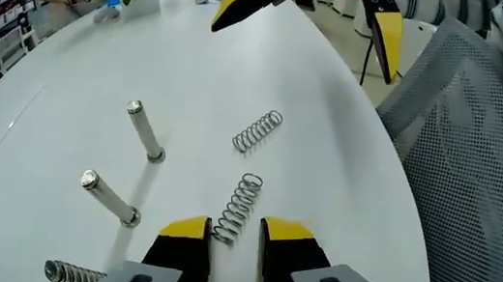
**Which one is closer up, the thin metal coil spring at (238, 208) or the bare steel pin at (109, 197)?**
The bare steel pin

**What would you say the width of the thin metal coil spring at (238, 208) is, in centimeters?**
1.8 centimeters

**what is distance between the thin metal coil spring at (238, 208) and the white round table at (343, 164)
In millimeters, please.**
99 millimeters

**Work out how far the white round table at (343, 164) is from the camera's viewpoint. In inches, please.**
6.4 inches

